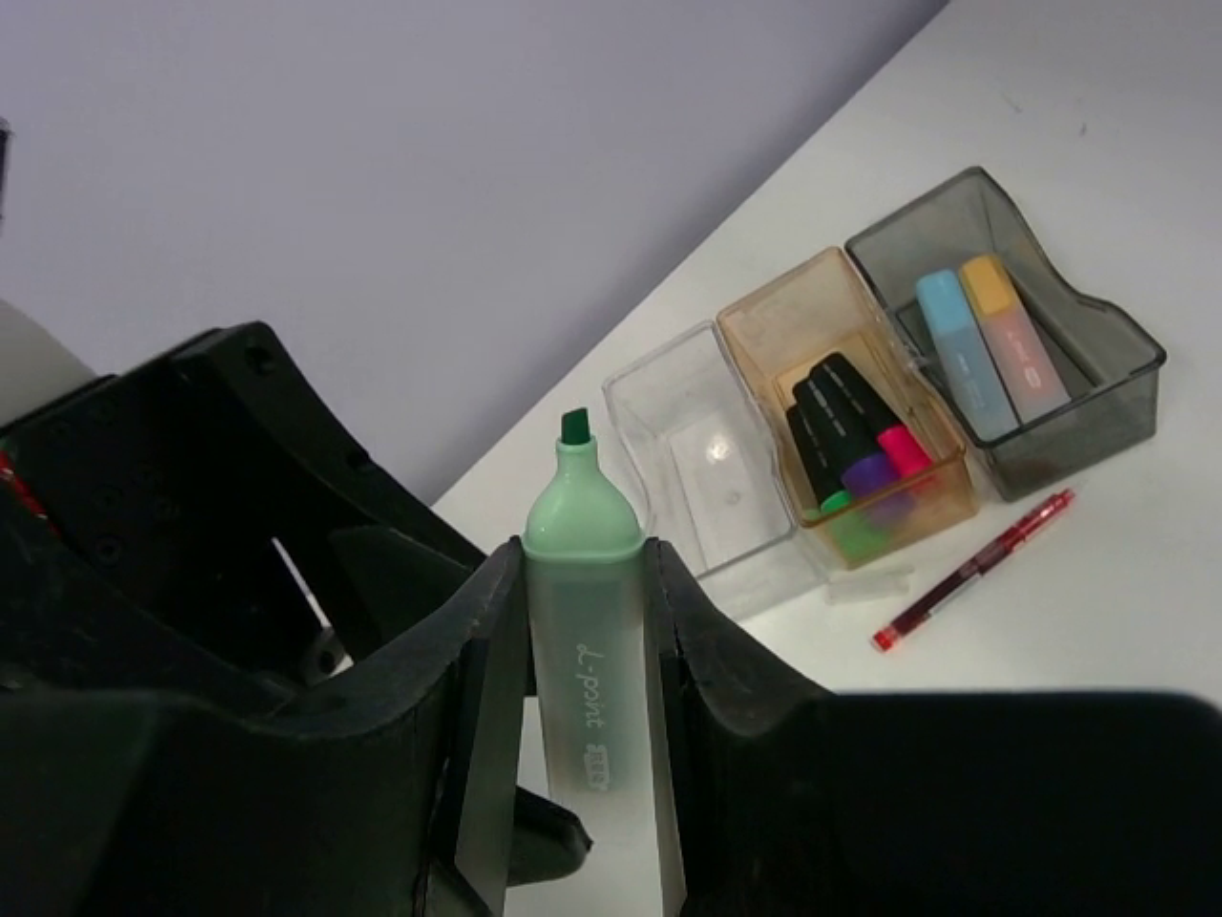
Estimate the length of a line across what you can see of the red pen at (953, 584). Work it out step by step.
True span ≈ 11.5 cm
Edges: (875, 647), (1071, 492)
Span in the image = √((1071 − 875)² + (647 − 492)²) = 250 px
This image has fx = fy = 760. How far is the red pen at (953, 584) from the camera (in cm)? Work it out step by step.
Distance = focal length × true span / span in the image = 760 × 11.5 / 250 = 35.0 cm
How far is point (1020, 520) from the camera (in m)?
0.353
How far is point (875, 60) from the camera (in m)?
0.587
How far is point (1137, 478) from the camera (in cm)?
34.0
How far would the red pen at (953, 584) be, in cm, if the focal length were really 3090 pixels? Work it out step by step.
Distance = focal length × true span / span in the image = 3090 × 11.5 / 250 = 142.1 cm
